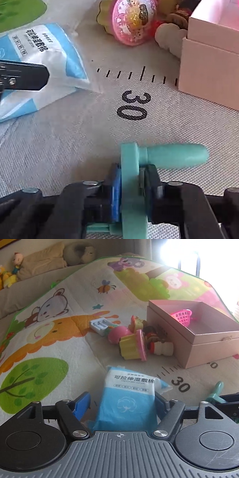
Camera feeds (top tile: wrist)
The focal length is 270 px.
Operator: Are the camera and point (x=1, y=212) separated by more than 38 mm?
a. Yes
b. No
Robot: a
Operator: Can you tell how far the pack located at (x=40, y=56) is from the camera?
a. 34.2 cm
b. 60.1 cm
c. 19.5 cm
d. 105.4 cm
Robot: c
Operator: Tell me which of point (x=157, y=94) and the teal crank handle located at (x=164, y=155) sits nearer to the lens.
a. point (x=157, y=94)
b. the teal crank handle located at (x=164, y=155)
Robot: b
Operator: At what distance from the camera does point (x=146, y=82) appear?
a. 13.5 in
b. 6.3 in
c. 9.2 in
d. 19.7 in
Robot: c
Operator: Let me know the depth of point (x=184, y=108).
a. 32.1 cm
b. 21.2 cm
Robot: b
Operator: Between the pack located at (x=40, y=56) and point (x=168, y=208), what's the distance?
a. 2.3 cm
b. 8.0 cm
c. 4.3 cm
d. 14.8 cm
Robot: d
